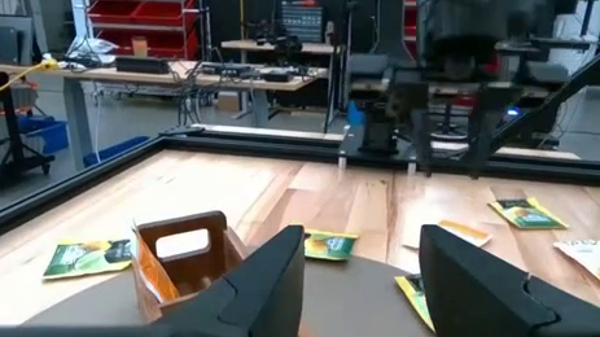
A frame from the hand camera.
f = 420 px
<question>Do you think the surface at <240, 162> or the surface at <280, 18> is closer to the camera?</question>
<answer>The surface at <240, 162>.</answer>
<question>How far does the surface at <322, 1> lie from the point of view of this shot? [cm]</question>
<answer>412 centimeters.</answer>
<question>Quick one: the surface at <535, 292> nearer the lens than the surface at <13, 40>? (Y/N)</question>
<answer>Y.</answer>
<question>distance from camera to the surface at <484, 201>? [cm]</question>
<answer>53 centimeters.</answer>
